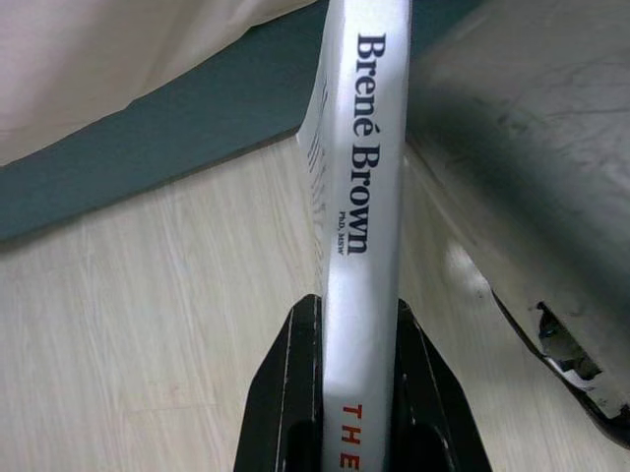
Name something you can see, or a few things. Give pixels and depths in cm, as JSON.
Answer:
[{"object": "book", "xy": [359, 196], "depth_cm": 6.7}, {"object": "floor", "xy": [148, 324], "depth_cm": 56.6}]

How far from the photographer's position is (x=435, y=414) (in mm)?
64

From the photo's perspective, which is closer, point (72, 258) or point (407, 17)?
point (407, 17)

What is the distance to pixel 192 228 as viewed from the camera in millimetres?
527

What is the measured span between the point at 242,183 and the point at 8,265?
1.555ft

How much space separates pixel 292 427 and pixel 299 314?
0.091 feet

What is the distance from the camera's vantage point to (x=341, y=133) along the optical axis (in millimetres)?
67

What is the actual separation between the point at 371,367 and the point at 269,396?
18mm

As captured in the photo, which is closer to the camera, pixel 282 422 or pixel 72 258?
pixel 282 422

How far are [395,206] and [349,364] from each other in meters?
0.028

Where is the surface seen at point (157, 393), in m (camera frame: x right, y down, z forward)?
(-0.226, 0.225, 0.564)

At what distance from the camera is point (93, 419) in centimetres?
61.2

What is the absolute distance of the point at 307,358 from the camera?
73 millimetres

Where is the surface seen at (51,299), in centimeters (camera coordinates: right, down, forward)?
(-42.4, 10.3, 63.6)

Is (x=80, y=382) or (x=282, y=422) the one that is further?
(x=80, y=382)

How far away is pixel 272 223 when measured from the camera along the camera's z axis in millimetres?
485

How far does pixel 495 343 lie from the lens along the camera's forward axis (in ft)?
1.358

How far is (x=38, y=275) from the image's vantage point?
64.4cm
